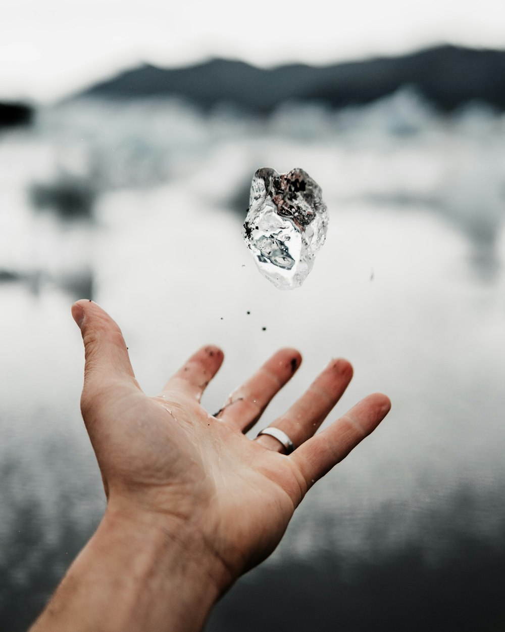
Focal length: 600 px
I'm wondering whether the small ice fragment is less wide than 4.5 cm.
a: Yes
b: No
a
How far is the small ice fragment from where the picture was taken?
a: 16.7 cm
b: 25.1 cm
b
